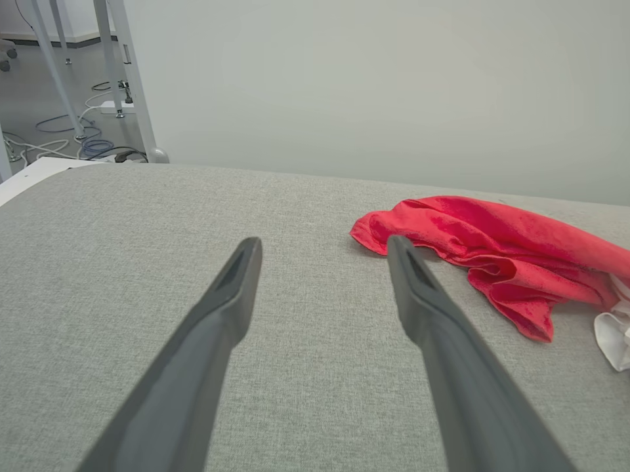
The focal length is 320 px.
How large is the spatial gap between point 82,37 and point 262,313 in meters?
3.298

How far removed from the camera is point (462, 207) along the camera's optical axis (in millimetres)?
314

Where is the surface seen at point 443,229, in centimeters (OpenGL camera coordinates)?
(12.4, 0.7, -30.8)

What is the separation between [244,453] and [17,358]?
0.174m

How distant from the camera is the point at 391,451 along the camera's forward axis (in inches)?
7.61

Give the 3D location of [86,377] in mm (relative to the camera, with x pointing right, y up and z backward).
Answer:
(-152, -95, -209)

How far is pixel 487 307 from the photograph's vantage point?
0.901ft

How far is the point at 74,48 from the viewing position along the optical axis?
242.2cm

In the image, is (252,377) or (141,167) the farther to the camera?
(141,167)

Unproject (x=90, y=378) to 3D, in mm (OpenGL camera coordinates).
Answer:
(-149, -95, -209)

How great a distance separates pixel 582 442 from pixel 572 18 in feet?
1.941

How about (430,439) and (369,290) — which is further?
(369,290)

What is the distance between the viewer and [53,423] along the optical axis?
0.188 meters

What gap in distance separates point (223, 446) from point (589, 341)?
289 millimetres

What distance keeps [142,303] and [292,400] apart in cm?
14.1

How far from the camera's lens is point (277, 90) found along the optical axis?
595 millimetres

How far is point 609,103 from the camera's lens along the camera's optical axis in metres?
0.547

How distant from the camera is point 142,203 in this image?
1.180 feet

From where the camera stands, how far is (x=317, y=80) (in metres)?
0.576

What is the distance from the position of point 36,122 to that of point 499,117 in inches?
69.65

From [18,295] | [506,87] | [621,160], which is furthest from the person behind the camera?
[621,160]

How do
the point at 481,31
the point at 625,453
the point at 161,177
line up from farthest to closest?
1. the point at 481,31
2. the point at 161,177
3. the point at 625,453

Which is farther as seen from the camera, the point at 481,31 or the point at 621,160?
the point at 621,160
